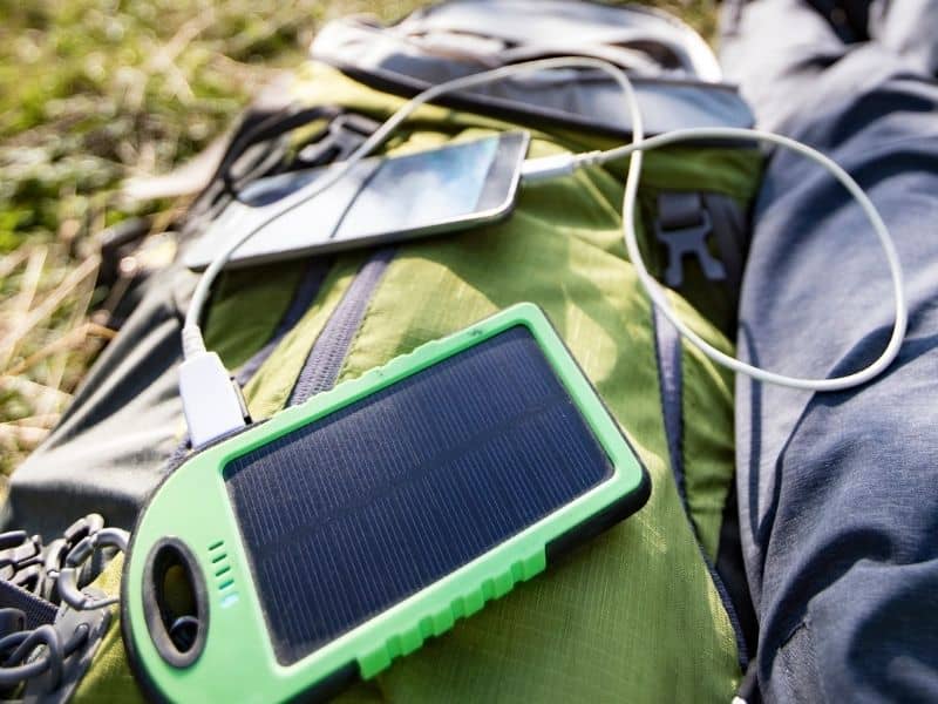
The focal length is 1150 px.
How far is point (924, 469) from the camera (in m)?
0.306
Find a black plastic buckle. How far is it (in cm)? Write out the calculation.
Location: (686, 236)
Opposite edges: (672, 194), (709, 279)
Apparent size = sqrt((709 - 672)^2 + (279 - 194)^2) = 93 px
Physical size ≈ 3.4 cm
Distance from the camera = focal length * physical size / apparent size = 1150 * 3.4 / 93 = 42.0 cm
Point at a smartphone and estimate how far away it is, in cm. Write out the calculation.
Location: (369, 202)
Opposite edges: (184, 254), (520, 169)
Apparent size = sqrt((520 - 184)^2 + (254 - 169)^2) = 347 px
Physical size ≈ 11.7 cm
Distance from the camera = focal length * physical size / apparent size = 1150 * 11.7 / 347 = 38.8 cm
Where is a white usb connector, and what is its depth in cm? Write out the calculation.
Location: (210, 398)
Opposite edges: (198, 352), (218, 437)
Apparent size = sqrt((218 - 198)^2 + (437 - 352)^2) = 87 px
Physical size ≈ 2.5 cm
Distance from the camera = focal length * physical size / apparent size = 1150 * 2.5 / 87 = 33.0 cm
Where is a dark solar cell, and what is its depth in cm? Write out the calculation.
Location: (408, 488)
Opposite edges: (257, 576), (566, 393)
Apparent size = sqrt((566 - 257)^2 + (576 - 393)^2) = 359 px
Physical size ≈ 9.6 cm
Distance from the camera = focal length * physical size / apparent size = 1150 * 9.6 / 359 = 30.8 cm
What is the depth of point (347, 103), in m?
0.439
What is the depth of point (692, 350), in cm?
37.8
